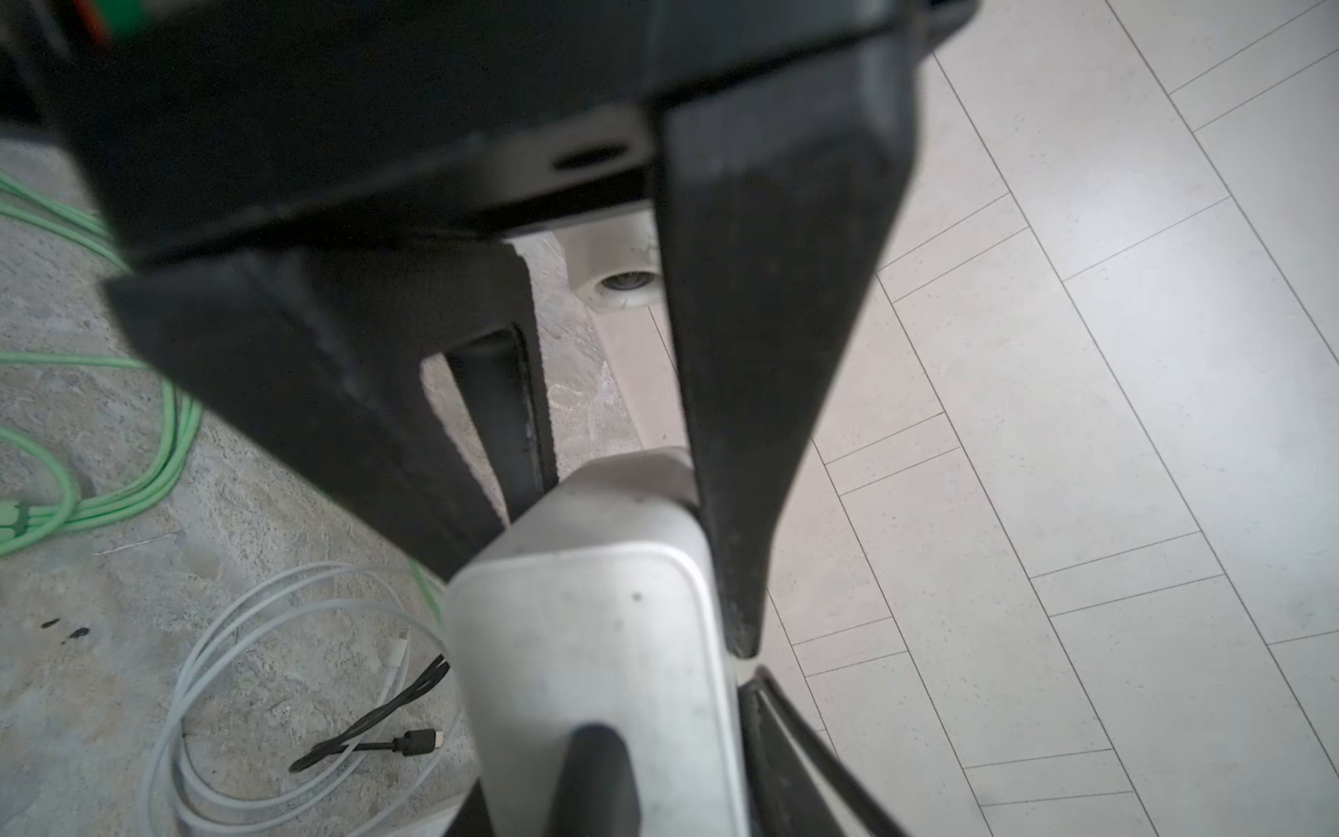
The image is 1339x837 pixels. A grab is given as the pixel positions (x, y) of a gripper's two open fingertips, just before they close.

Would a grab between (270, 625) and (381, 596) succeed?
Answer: No

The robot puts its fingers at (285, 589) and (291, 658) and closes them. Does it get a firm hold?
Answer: Yes

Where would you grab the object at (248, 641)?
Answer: [[305, 585], [318, 641]]

